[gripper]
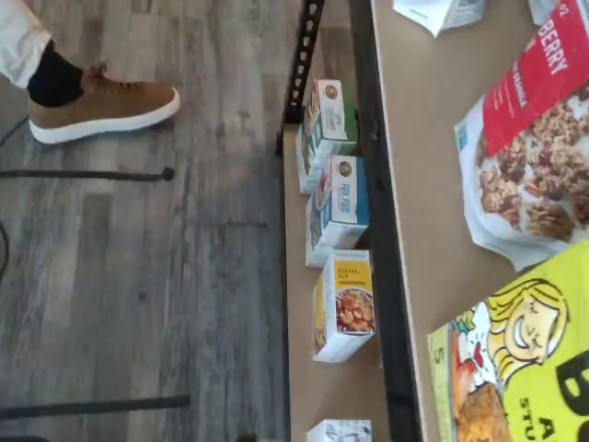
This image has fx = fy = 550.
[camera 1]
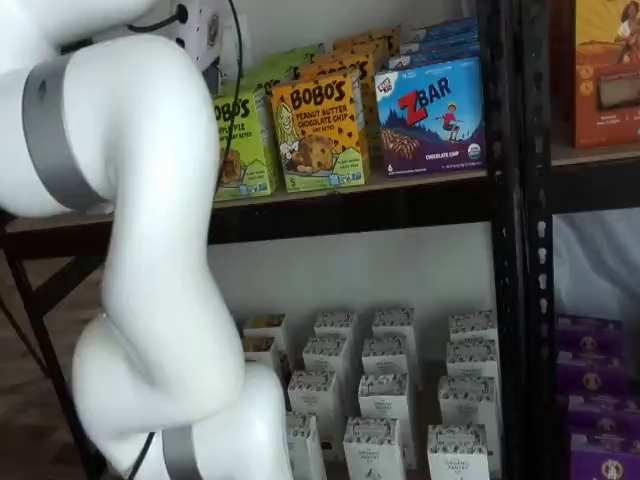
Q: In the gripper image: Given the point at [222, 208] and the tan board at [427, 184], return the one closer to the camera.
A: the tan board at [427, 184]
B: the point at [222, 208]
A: A
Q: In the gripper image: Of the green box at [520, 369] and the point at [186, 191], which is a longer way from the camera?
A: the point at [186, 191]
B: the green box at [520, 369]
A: A
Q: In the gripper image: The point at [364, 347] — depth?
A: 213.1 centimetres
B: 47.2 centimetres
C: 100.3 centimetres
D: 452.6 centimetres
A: C
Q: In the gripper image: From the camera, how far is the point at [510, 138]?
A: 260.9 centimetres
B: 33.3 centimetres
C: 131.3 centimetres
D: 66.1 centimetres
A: B
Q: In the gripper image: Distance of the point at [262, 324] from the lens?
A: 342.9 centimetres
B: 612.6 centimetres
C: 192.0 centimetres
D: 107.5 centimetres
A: D
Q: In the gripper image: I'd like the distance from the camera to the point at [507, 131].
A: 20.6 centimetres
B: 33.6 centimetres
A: B
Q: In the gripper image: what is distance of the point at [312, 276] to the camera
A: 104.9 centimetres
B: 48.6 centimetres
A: A
